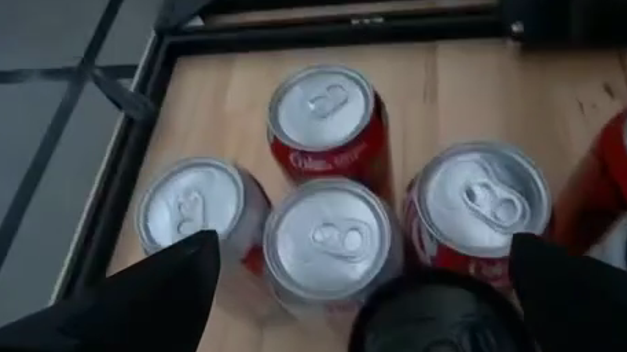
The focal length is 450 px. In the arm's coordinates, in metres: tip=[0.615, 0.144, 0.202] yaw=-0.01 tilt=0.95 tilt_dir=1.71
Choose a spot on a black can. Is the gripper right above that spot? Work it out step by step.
Black can: pixel (443, 348)
Where the gripper would land: (385, 299)
Error right in the image ≈ 0.015 m
Error up in the image ≈ -0.015 m
Image right, in the arm's axes = (cos(yaw), sin(yaw)) = (cos(-0.01), sin(-0.01)) = (1.000, -0.010)
Image up, in the arm's axes = (-sin(yaw), cos(yaw)) = (0.010, 1.000)
Move = error right * image right + error up * image up = 0.015 * (1.000, -0.010) + (-0.015) * (0.010, 1.000) = (0.015, -0.015) m
Target = tip + move = (0.615, 0.144) + (0.015, -0.015) = (0.630, 0.129) m
Distance to move = sqrt(0.015^2 + (-0.015)^2) = 0.021 m
Lined up (within 0.02 m)? 0.021 >= 0.02, so no
